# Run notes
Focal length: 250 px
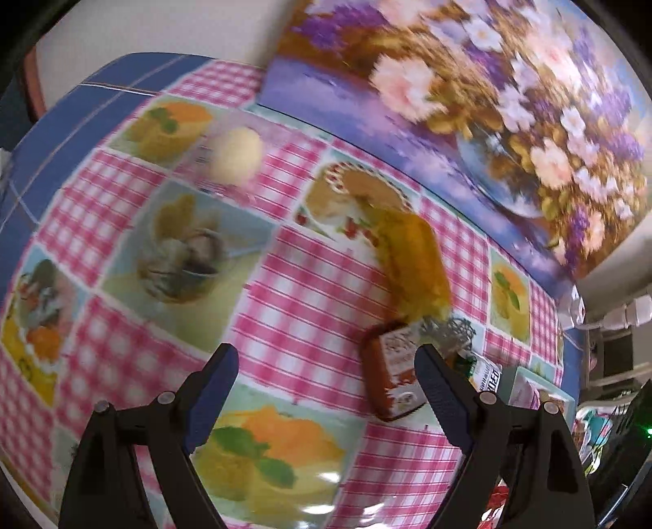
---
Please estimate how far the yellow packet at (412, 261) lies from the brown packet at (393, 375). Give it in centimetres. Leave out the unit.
8.8
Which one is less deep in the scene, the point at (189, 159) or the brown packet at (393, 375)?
brown packet at (393, 375)
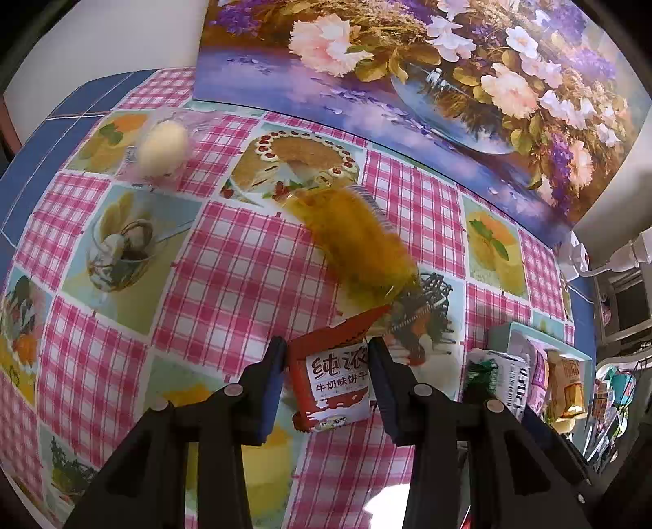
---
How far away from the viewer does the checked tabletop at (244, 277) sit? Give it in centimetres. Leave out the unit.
17.2
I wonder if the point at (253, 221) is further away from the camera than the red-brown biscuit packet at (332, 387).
yes
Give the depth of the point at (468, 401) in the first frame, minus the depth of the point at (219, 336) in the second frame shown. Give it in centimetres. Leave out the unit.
-8.6
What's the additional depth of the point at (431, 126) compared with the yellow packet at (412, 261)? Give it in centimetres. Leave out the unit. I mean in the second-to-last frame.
3.2
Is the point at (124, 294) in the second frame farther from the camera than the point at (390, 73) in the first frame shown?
no
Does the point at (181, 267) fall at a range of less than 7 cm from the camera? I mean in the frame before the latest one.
no
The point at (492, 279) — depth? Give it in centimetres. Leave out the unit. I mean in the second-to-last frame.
27.2
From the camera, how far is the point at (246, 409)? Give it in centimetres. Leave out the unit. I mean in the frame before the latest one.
15.1
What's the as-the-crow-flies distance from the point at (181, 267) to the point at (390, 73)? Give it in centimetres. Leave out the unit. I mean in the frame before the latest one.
27.4
